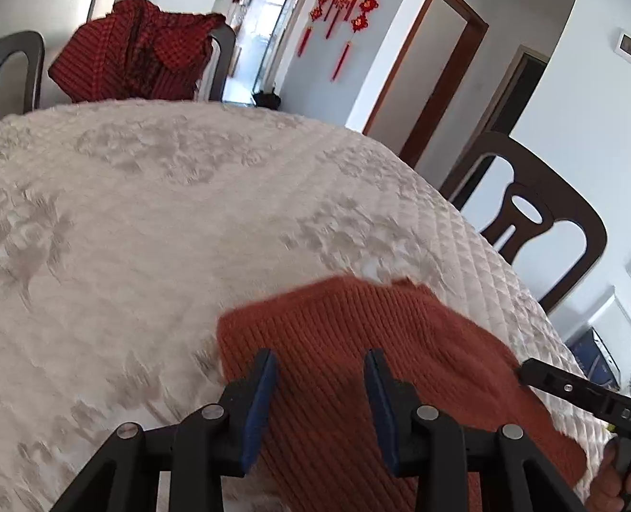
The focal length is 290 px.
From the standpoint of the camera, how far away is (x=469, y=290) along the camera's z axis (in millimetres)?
281

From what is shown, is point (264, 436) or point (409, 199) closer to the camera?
point (264, 436)

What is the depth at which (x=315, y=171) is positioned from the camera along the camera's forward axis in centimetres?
35.7

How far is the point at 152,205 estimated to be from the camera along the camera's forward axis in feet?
0.69

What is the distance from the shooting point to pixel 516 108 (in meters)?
2.06

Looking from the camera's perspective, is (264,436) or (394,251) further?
(394,251)

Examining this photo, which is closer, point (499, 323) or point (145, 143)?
point (499, 323)

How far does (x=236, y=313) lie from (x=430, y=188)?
448 mm

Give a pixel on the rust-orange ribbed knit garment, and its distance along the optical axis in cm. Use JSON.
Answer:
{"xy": [330, 380], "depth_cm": 11.6}

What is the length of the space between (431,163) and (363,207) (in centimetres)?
288.6

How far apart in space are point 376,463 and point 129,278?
16.7 centimetres

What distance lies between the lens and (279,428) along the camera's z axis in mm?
100

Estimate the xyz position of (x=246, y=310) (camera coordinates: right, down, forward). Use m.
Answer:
(-0.033, 0.026, 0.134)

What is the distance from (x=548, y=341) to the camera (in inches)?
10.78

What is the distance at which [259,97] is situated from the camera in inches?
122.73

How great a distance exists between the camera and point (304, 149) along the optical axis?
406 millimetres

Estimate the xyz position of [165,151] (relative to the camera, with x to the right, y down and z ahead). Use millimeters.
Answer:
(-165, -119, 282)

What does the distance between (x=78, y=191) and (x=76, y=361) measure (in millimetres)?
165
